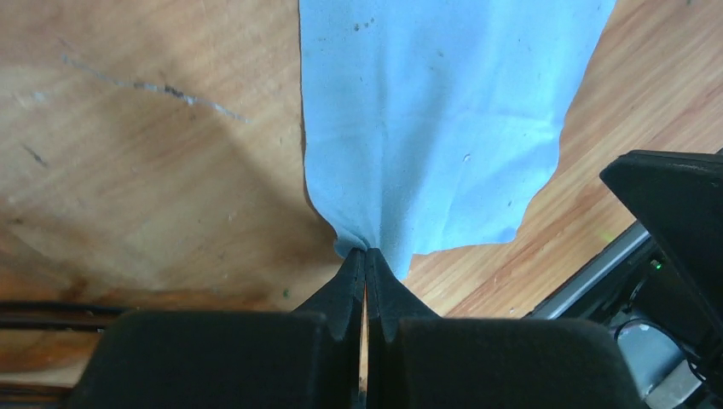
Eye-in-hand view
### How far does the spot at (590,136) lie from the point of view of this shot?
About 19.3 centimetres

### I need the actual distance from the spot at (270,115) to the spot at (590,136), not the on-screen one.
About 16.9 centimetres

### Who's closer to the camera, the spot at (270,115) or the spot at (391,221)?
The spot at (270,115)

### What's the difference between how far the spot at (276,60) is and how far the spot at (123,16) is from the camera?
About 2.0 centimetres

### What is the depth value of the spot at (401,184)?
About 14.3 centimetres

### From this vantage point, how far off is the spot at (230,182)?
About 11.3 centimetres

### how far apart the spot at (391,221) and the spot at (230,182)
About 6.4 centimetres

